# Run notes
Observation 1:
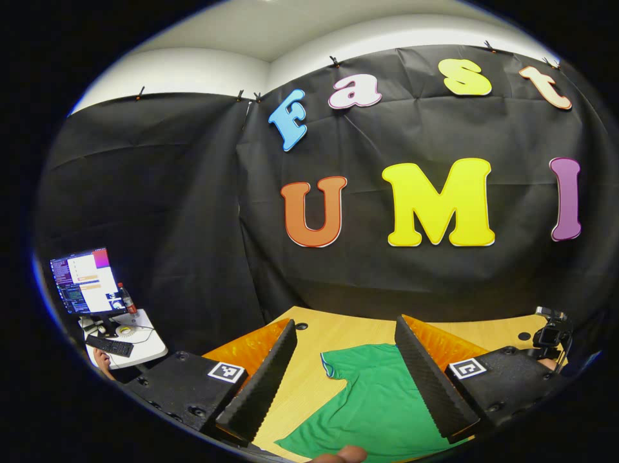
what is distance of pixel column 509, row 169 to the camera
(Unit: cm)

34.2cm or so.

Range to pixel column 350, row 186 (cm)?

66.6cm or so.

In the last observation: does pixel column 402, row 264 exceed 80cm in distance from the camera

No.

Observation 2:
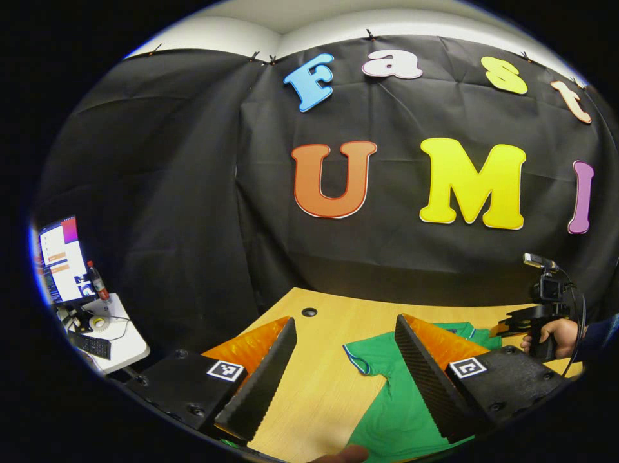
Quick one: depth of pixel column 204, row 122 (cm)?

Around 63.7cm.

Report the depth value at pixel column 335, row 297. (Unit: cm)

About 70.3cm from the camera.

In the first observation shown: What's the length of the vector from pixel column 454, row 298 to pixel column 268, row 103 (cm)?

My estimate is 129.4cm.

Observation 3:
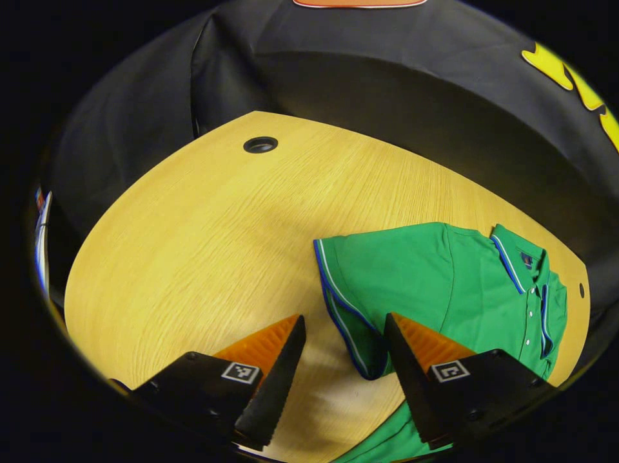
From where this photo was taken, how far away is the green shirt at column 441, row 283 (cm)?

Estimated at 16.0cm.

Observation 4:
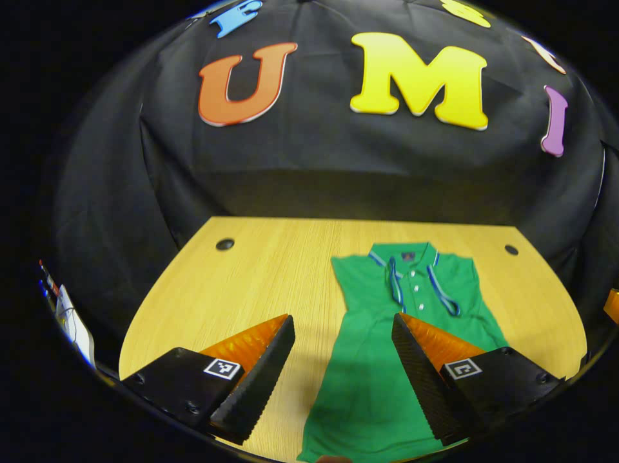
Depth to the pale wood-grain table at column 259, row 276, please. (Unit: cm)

The camera is 41.8cm from the pale wood-grain table at column 259, row 276.

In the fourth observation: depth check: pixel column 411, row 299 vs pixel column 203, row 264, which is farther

Pixel column 203, row 264, it's more distant.

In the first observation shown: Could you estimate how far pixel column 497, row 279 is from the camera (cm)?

Maybe 40.3cm.

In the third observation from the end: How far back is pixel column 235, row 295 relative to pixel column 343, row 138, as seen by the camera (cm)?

I'd say 23.1cm.

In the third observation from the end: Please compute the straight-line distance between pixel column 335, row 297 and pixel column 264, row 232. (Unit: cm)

Straight line: 38.9cm.

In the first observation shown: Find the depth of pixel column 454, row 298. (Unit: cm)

I'd say 49.4cm.

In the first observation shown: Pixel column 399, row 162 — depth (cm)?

The camera is 54.7cm from pixel column 399, row 162.

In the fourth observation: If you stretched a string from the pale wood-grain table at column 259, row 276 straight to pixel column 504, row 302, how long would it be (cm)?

Around 52.2cm.

